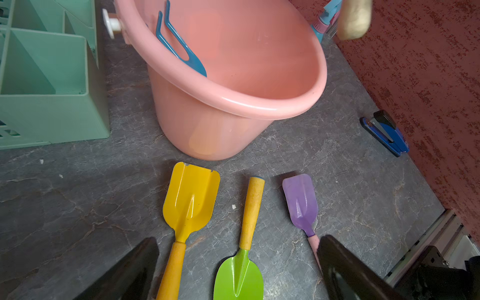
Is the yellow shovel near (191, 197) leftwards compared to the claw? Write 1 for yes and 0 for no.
1
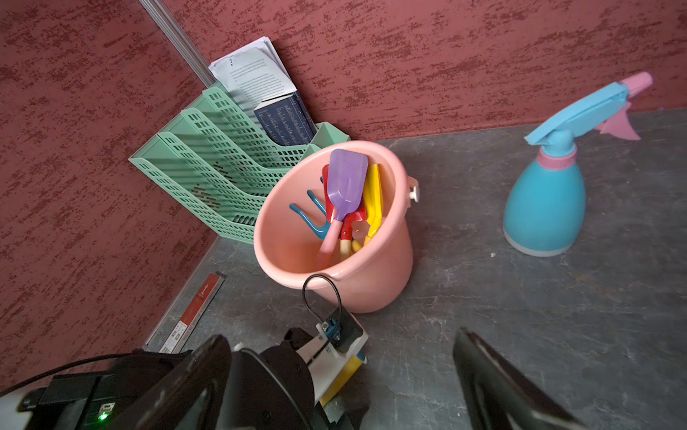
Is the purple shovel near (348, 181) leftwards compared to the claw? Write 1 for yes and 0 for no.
0
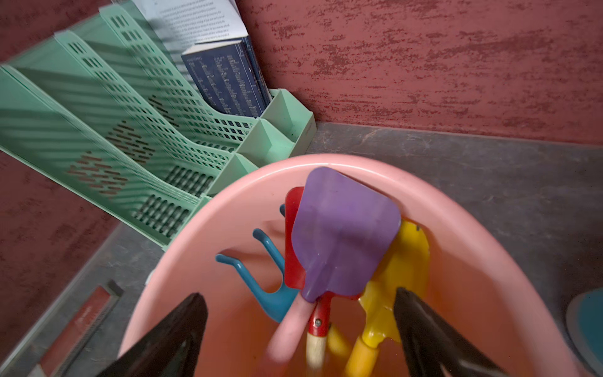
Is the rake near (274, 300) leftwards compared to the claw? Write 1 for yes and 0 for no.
1
